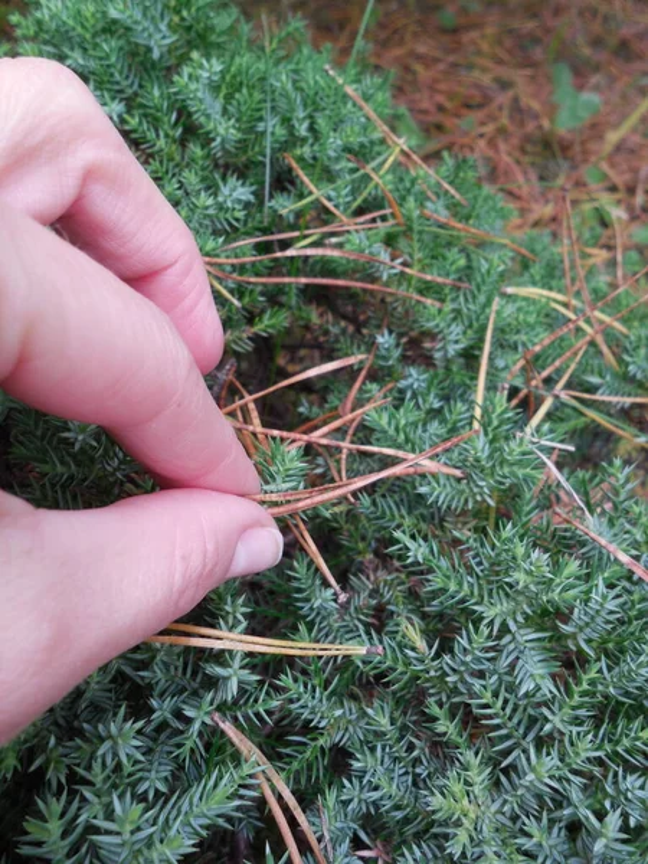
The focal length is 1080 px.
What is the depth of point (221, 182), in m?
0.210
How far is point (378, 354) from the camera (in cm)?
21.3
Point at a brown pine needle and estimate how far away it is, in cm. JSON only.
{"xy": [339, 255], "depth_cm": 21.4}
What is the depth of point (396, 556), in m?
0.189
